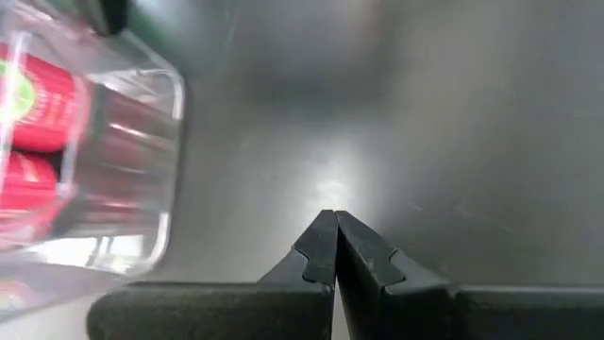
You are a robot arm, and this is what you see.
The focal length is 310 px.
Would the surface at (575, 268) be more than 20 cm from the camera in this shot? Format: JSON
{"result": false}

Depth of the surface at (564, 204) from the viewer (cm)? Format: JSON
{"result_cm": 13.6}

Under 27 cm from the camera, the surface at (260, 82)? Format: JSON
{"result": true}

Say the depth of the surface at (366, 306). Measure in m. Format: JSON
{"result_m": 0.067}

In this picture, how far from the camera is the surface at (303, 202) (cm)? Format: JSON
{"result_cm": 17.5}

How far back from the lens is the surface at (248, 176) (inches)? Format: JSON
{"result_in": 7.5}

